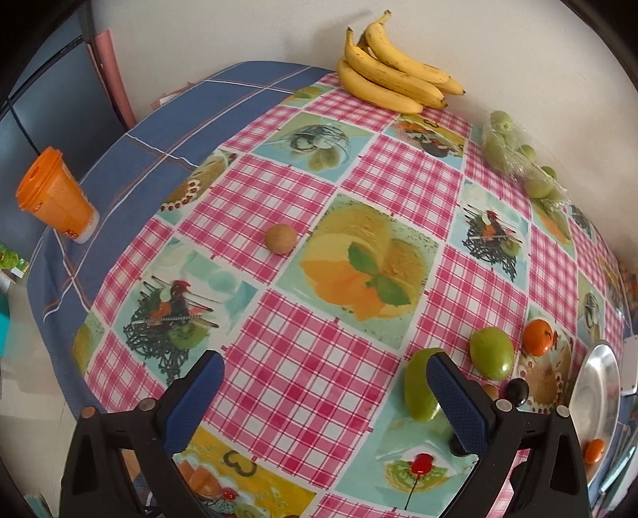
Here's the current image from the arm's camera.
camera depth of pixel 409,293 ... 20 centimeters
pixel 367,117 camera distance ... 29 centimeters
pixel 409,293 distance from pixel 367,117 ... 27 centimeters
